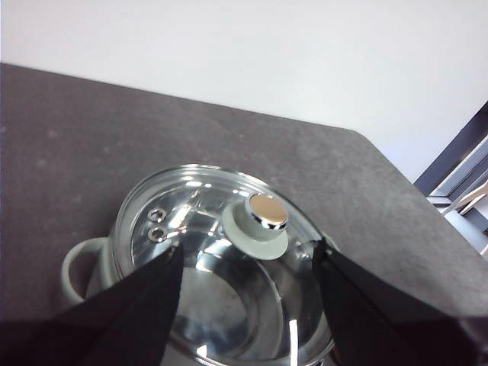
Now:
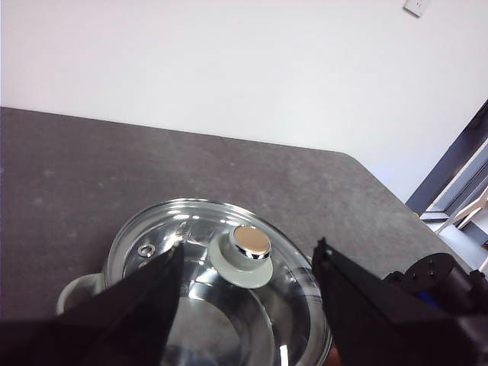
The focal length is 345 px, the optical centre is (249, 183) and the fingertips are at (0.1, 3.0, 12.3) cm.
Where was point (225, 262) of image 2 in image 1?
[238, 231]
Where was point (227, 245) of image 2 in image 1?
[241, 215]
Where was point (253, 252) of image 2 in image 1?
[269, 221]
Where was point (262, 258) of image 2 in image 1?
[278, 229]
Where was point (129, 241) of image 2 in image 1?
[138, 204]
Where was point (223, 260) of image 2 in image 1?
[237, 229]
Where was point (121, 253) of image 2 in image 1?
[130, 217]
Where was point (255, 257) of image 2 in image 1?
[271, 227]
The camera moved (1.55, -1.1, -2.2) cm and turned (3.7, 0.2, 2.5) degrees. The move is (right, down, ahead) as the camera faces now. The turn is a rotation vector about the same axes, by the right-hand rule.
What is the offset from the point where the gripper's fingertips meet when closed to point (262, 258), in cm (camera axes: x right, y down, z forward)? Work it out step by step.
Match in image 1: (278, 229)
Lens distortion: small
Corrected for the turn = (278, 229) rotated by (-3.7, -0.2, -2.5) degrees = (280, 251)
Disparity in x = 280 − 262 = 18 px
Pixels from centre = 280 − 249 = 31 px
Depth = (focal length × move right − pixels from centre × move ahead) ÷ disparity = (345 × 1.55 − 31 × (-2.2)) ÷ 18 = (534.75 − (-68.2)) ÷ 18 = 602.95 ÷ 18 = 33.5 cm
Right of the camera = (x − centre x) × depth ÷ focal length = (262 − 249) × 33.5 ÷ 345 = 1.3 cm
Down from the camera = (y − centre y) × depth ÷ focal length = (258 − 183) × 33.5 ÷ 345 = 7.3 cm
Offset = (right, down, depth) − fingertips = (1.3, 7.3, 33.5) − (0.1, 3.0, 12.3) = (1.2, 4.3, 21.2) cm
Between the fingers? no
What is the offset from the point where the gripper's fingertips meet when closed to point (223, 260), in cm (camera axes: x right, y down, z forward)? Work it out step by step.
Match in image 1: (237, 229)
Lens distortion: small
Corrected for the turn = (237, 229) rotated by (-3.7, -0.2, -2.5) degrees = (238, 252)
Disparity in x = 238 − 223 = 15 px
Pixels from centre = 238 − 249 = -11 px
Depth = (focal length × move right − pixels from centre × move ahead) ÷ disparity = (345 × 1.55 − (-11) × (-2.2)) ÷ 15 = (534.75 − 24.2) ÷ 15 = 510.55 ÷ 15 = 34.0 cm
Right of the camera = (x − centre x) × depth ÷ focal length = (223 − 249) × 34.0 ÷ 345 = -2.6 cm
Down from the camera = (y − centre y) × depth ÷ focal length = (260 − 183) × 34.0 ÷ 345 = 7.6 cm
Offset = (right, down, depth) − fingertips = (-2.6, 7.6, 34.0) − (0.1, 3.0, 12.3) = (-2.7, 4.6, 21.7) cm
Between the fingers? no
